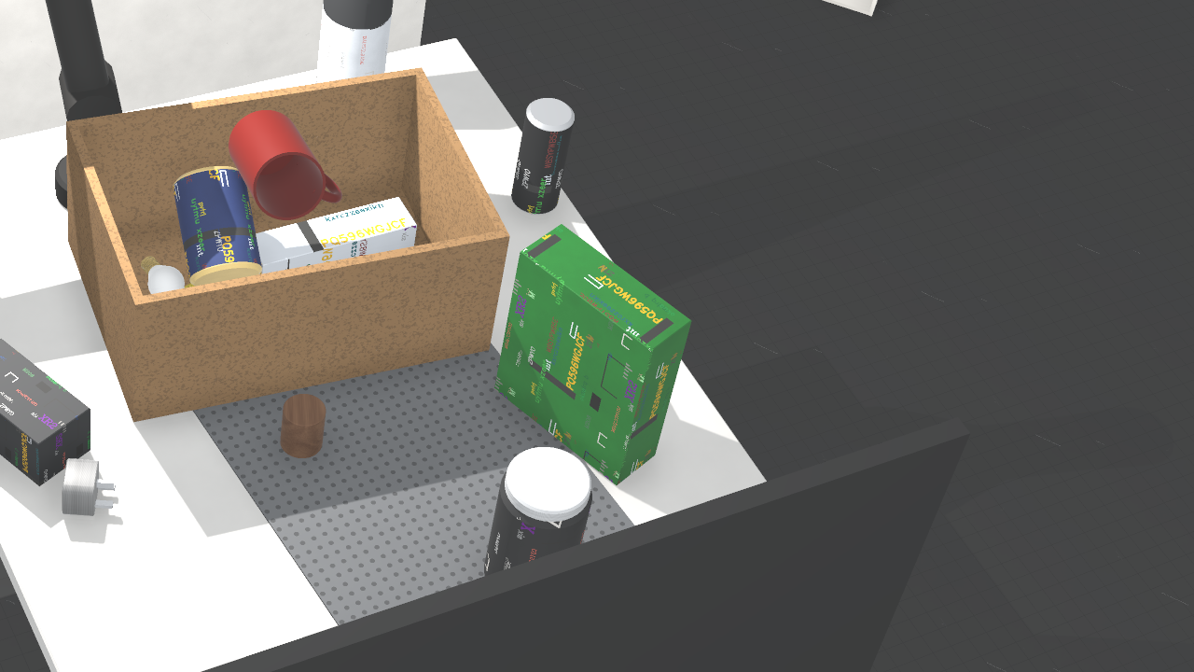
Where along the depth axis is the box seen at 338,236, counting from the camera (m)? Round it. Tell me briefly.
2.5 metres.
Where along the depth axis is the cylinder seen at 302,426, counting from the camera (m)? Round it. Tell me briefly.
2.3 metres.
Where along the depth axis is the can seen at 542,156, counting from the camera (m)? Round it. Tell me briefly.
2.5 metres.
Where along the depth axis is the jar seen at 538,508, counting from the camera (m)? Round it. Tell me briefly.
2.1 metres.
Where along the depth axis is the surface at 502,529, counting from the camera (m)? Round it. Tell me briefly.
2.2 metres.
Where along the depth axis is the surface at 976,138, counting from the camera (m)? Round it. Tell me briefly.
4.0 metres.
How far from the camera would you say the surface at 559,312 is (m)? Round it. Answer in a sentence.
It's about 2.3 metres away.
